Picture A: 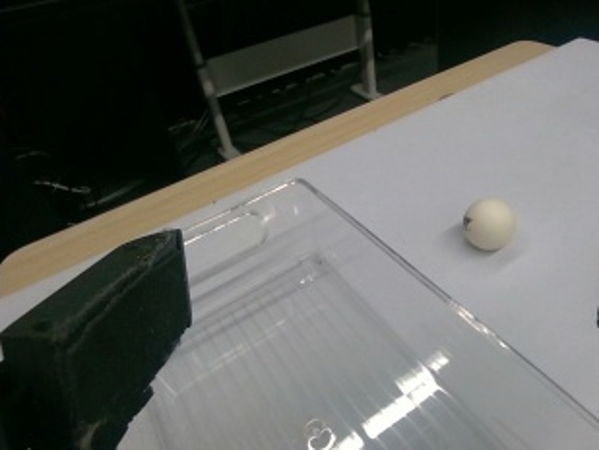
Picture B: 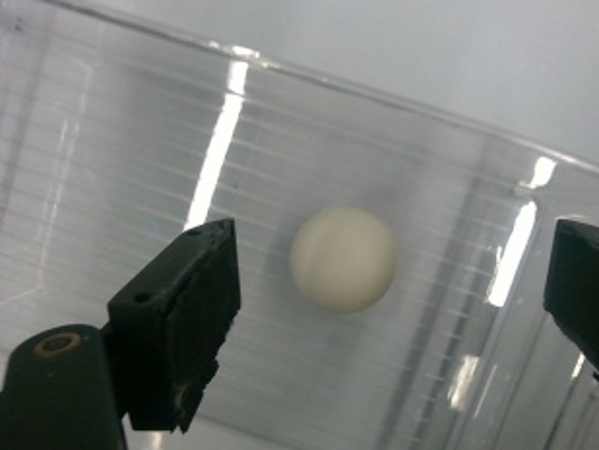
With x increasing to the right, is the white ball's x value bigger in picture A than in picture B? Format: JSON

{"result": "yes"}

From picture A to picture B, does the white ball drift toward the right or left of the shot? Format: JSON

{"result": "left"}

